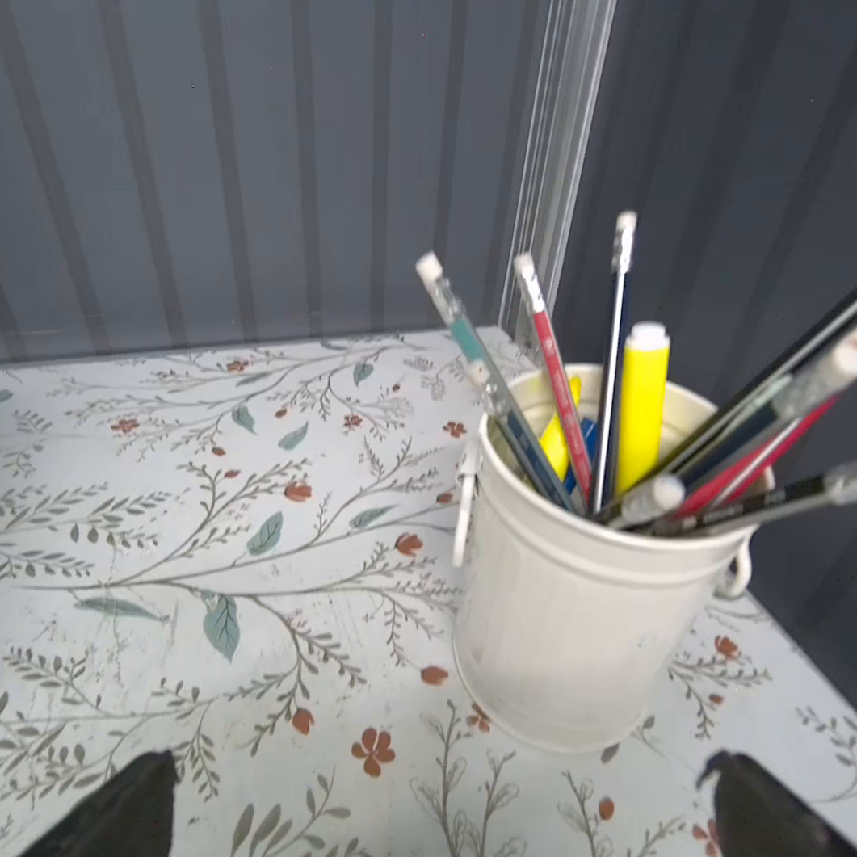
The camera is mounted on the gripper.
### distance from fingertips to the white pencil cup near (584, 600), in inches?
3.6 in.

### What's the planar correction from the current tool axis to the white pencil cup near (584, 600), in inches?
Right by 1.6 in, then down by 0.9 in.

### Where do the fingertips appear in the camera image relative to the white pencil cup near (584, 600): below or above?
Below.

